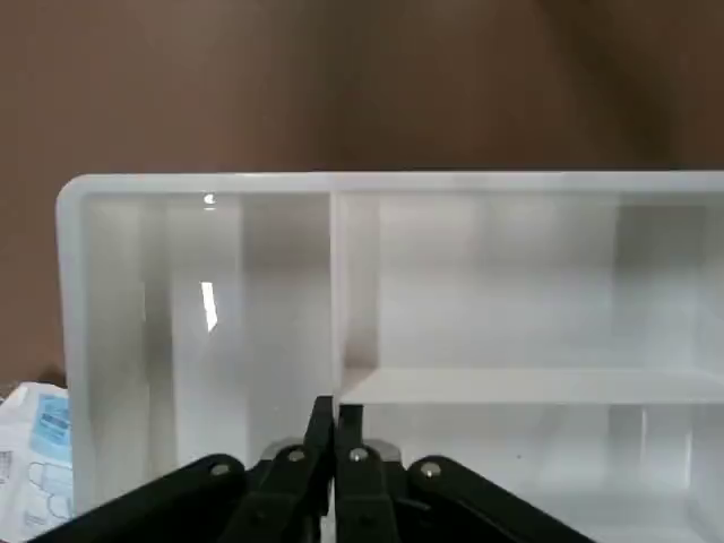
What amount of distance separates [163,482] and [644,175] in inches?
6.43

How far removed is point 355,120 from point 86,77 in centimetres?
23.1

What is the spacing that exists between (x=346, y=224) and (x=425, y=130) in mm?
247

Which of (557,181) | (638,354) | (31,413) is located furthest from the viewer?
(31,413)

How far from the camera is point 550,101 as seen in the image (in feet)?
1.24

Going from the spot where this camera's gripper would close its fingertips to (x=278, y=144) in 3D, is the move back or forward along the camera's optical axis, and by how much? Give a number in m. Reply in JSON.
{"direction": "forward", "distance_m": 0.219}

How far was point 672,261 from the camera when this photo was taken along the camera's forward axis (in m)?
0.17

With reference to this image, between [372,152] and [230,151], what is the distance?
122 mm

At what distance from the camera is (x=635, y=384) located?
160 mm

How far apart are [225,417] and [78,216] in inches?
3.58

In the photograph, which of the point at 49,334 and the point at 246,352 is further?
the point at 49,334

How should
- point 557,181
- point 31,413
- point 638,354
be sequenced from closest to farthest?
point 557,181
point 638,354
point 31,413

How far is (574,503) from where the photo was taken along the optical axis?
17.0 cm

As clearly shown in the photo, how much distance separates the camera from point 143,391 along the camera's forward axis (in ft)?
0.56

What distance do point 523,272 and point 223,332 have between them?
0.12 meters

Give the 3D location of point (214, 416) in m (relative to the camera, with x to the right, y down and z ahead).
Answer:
(-0.059, 0.055, 0.174)

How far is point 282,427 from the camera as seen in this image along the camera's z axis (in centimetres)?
17.5

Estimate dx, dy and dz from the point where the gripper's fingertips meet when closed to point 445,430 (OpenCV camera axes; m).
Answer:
(0.040, 0.010, 0.018)

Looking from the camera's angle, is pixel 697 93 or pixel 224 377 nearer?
pixel 224 377

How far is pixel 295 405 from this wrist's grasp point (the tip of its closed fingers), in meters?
0.03

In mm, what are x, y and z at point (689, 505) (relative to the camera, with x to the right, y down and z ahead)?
(124, 87, 166)

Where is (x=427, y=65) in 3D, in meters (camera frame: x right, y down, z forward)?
(0.054, -0.183, 0.375)

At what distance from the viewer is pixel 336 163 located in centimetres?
37.7

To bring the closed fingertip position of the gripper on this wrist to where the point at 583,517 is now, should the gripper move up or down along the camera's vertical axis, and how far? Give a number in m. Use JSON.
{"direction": "down", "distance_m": 0.043}

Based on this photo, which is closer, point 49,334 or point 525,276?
point 525,276

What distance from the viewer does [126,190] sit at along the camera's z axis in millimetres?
149

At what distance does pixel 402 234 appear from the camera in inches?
6.59
